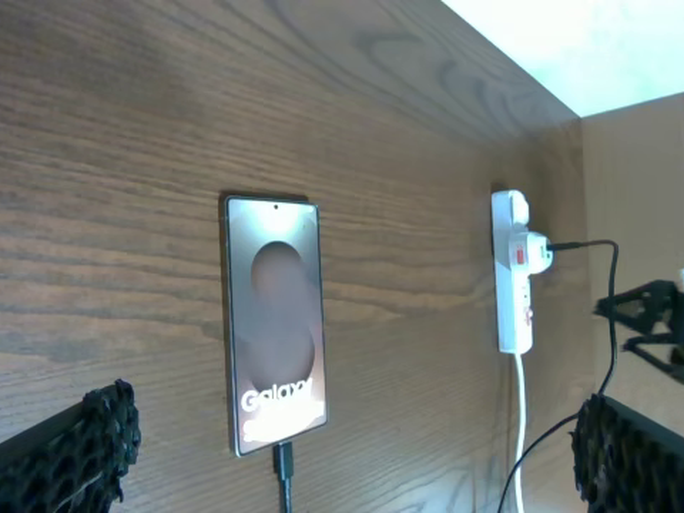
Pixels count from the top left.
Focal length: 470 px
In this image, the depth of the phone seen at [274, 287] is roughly 30.9 centimetres.
